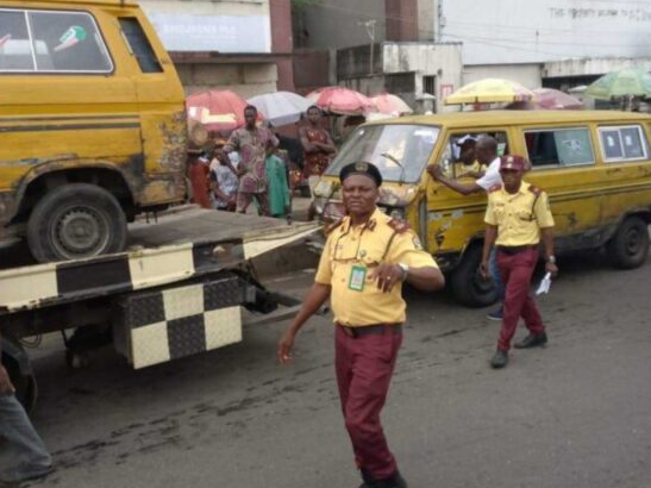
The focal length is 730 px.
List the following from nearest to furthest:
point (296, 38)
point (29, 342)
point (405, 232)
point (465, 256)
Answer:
point (405, 232) < point (29, 342) < point (465, 256) < point (296, 38)

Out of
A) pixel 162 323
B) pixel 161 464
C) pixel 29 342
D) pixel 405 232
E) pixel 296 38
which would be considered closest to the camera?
pixel 405 232

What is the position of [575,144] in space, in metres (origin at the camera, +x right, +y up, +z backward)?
(2.61, 1.04, -7.78)

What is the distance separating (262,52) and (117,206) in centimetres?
1225

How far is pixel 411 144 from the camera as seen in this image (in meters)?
6.88

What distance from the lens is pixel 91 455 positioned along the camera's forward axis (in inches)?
164

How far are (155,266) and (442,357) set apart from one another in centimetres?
236

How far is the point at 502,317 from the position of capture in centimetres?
609

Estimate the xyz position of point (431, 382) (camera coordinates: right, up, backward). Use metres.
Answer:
(0.74, -0.97, -5.16)

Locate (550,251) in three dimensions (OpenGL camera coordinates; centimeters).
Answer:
(171, -6, -567)

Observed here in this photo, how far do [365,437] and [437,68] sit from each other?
19.5 meters

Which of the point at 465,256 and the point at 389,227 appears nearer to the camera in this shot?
the point at 389,227

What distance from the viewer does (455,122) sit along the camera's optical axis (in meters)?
6.90

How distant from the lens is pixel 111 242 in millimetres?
4997

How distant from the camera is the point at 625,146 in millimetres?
8321

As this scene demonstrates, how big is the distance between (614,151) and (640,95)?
10.3 metres

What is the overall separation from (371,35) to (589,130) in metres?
15.7

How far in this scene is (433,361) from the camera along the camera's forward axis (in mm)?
5626

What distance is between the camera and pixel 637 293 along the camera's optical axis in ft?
24.7

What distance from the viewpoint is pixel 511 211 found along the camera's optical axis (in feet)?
18.4

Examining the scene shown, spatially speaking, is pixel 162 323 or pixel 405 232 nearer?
pixel 405 232

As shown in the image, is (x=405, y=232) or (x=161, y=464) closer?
(x=405, y=232)

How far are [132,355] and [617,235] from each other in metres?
5.87
